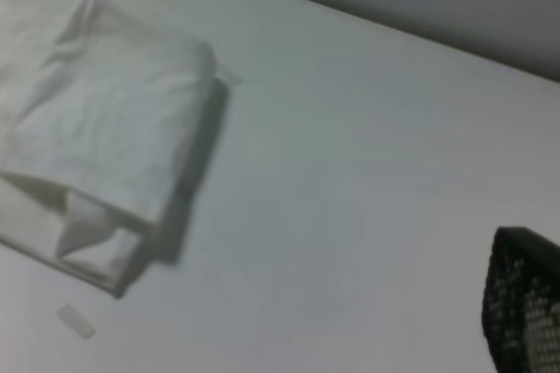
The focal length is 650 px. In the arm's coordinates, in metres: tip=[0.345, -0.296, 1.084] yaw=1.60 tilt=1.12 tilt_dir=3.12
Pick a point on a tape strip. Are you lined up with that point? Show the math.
Tape strip: at (76, 321)
Where the gripper would land if it went straight down: below the image
Offset right in the image ≈ -0.055 m
Offset up in the image ≈ 0.125 m
Image right, in the arm's axes = (cos(yaw), sin(yaw)) = (cos(1.60), sin(1.60)) = (-0.029, 1.000)
Image up, in the arm's axes = (-sin(yaw), cos(yaw)) = (-1.000, -0.029)
Move = offset right × image right + offset up × image up = -0.055 × (-0.029, 1.000) + 0.125 × (-1.000, -0.029) = (-0.123, -0.059) m
Target = tip + move = (0.345, -0.296) + (-0.123, -0.059) = (0.222, -0.355) m
Distance to move = √((-0.123)² + (-0.059)²) = 0.136 m
Lined up (within 0.02 m)? 0.136 ≥ 0.02, so no
